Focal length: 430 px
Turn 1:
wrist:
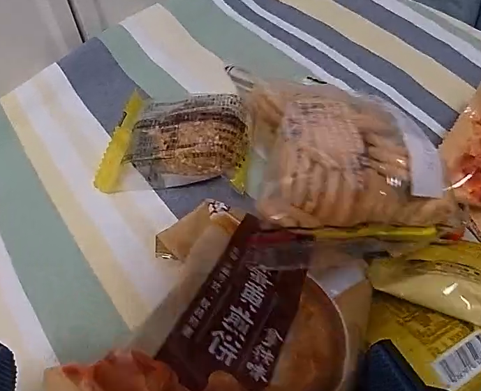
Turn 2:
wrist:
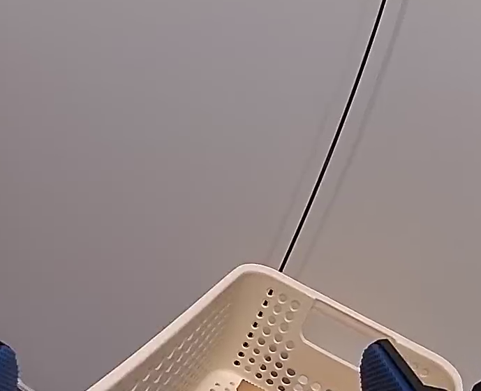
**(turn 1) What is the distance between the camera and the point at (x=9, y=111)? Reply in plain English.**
Looks like 219 mm.

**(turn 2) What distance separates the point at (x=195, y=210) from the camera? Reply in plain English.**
379 mm, roughly.

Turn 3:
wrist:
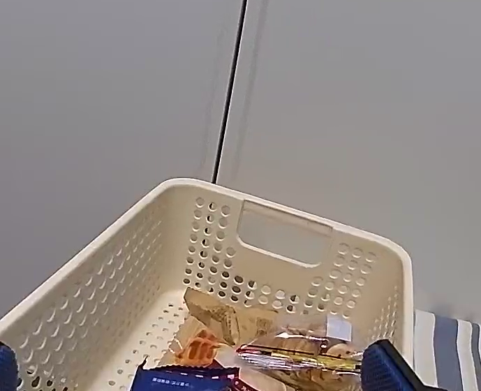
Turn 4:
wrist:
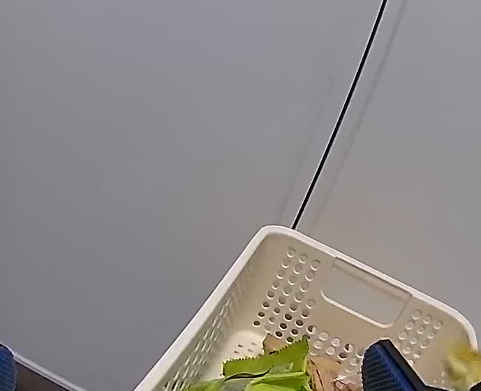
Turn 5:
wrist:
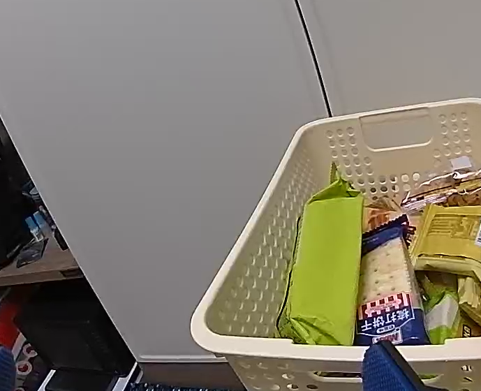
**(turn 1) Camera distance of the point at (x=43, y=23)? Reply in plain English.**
Maybe 224 mm.

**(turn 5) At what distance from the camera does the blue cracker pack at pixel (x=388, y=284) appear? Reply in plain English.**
The depth is 247 mm.

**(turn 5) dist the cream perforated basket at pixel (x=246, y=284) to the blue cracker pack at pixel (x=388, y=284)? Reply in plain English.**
About 89 mm apart.

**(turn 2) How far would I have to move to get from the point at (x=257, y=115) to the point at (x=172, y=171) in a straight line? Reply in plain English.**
Roughly 91 mm in a straight line.

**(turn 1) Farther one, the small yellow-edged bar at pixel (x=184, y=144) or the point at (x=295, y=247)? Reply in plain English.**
My answer is the small yellow-edged bar at pixel (x=184, y=144).

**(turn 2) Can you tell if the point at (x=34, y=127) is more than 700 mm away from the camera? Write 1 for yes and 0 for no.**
0

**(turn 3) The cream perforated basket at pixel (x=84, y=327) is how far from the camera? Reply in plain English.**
Estimated at 233 mm.

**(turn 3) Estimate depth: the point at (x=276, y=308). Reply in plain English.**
That's 340 mm.

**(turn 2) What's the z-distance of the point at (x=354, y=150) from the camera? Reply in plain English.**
It's about 327 mm away.

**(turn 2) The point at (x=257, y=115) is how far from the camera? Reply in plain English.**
I'd say 341 mm.

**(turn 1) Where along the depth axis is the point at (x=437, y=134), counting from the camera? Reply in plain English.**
Depth: 202 mm.

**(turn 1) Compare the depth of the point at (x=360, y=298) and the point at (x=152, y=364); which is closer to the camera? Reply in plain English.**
The point at (x=152, y=364) is closer to the camera.

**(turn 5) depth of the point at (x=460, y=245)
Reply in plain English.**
Around 245 mm.

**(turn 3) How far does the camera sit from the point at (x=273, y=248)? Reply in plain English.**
Depth: 327 mm.

